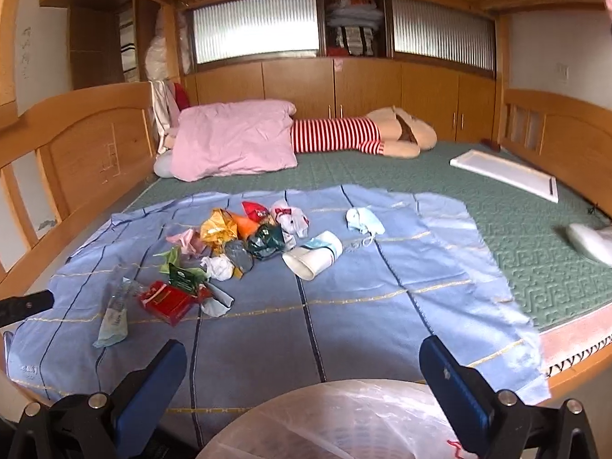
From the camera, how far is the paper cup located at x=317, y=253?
462 millimeters
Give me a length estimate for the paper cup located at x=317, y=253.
97 millimeters
